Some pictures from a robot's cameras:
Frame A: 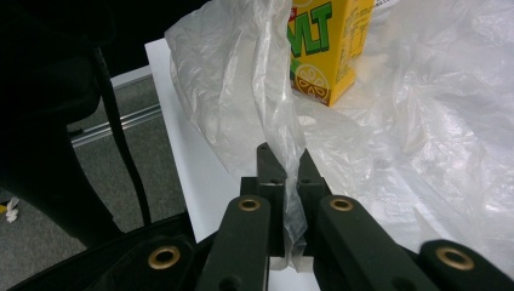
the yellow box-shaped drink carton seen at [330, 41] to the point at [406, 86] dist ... 92 mm
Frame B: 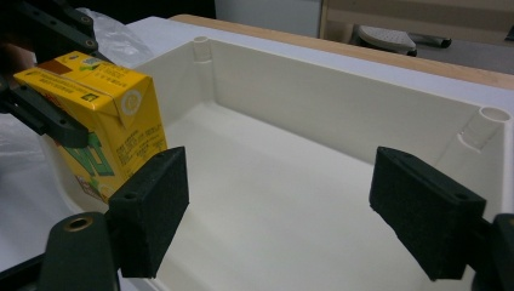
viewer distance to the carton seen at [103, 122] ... 136 mm
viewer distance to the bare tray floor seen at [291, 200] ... 223 mm
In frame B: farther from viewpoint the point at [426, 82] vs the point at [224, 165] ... the point at [426, 82]
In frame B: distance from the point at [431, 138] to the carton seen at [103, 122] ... 233 mm
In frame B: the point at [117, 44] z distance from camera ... 406 mm
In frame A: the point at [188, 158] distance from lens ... 219 mm
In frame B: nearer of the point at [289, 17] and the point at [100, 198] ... the point at [100, 198]
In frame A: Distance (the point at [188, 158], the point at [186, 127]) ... 34 mm
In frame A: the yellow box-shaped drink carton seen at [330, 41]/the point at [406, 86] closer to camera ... the yellow box-shaped drink carton seen at [330, 41]
